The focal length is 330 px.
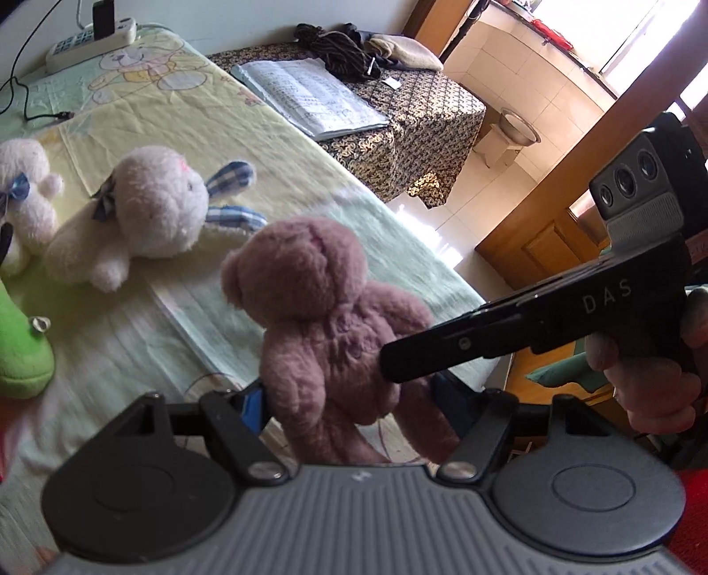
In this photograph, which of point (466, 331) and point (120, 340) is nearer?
point (466, 331)

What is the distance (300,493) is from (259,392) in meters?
0.068

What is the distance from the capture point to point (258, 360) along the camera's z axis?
0.667 feet

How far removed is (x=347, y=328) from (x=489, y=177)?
210.8 cm

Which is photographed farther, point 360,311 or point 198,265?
point 198,265

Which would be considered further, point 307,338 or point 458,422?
point 307,338

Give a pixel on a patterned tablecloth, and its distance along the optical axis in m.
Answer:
[424, 105], 0.746 m

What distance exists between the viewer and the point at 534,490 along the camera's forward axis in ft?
0.165

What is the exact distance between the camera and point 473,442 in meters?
0.071

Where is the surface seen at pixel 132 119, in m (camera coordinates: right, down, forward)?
(-0.253, -0.190, 0.255)

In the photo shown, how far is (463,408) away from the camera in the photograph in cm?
10.9

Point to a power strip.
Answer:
(89,40)

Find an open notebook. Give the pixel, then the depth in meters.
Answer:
(309, 100), 0.545 meters

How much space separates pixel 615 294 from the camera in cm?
8.8

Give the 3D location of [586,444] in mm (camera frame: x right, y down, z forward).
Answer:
(55, 37, 61)

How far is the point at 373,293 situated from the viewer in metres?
0.156

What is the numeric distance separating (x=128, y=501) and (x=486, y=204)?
6.389 ft

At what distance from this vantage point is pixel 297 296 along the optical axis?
5.17 inches

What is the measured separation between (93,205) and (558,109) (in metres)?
2.542

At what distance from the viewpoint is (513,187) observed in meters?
1.989
